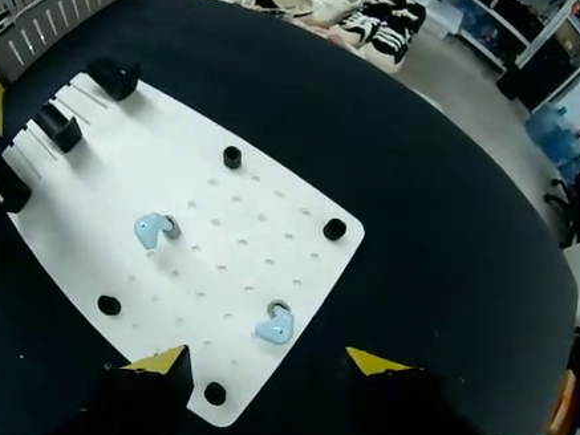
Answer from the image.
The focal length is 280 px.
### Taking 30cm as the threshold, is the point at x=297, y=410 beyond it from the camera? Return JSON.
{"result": false}

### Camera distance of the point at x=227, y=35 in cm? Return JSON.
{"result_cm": 25}

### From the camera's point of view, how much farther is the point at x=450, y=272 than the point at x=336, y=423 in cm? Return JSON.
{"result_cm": 5}

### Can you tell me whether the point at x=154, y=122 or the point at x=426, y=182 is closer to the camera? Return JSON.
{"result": "point at x=154, y=122"}

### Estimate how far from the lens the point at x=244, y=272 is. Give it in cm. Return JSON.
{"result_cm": 16}

